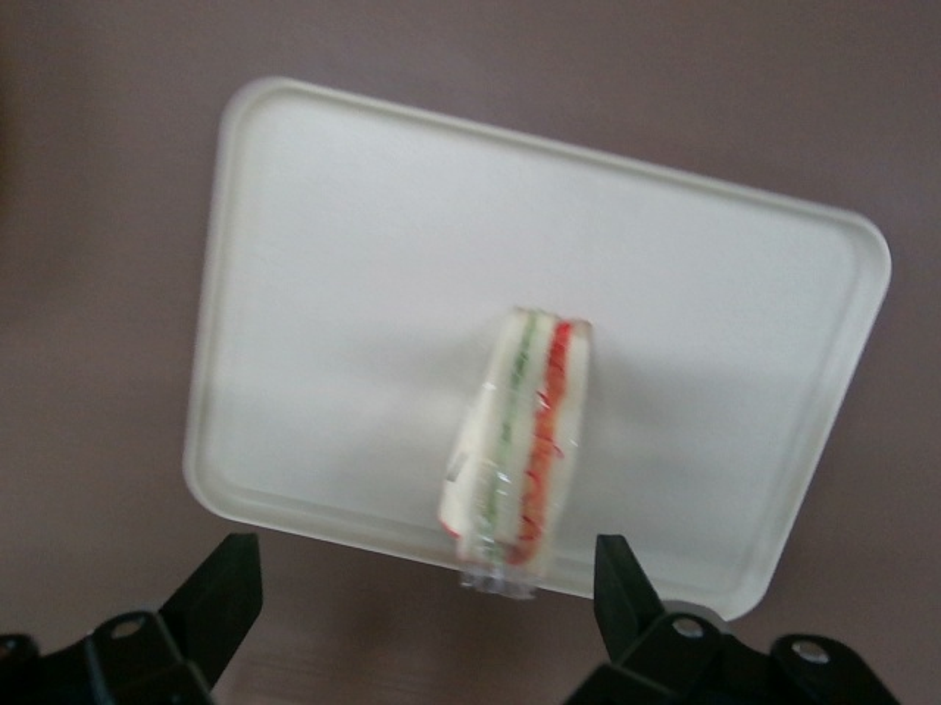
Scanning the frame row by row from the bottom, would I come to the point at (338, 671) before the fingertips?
yes

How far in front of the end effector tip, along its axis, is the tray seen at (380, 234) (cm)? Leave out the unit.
18.3

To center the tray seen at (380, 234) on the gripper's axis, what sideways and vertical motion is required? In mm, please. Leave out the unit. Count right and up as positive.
[-41, 96]

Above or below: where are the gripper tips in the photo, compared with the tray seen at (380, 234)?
below

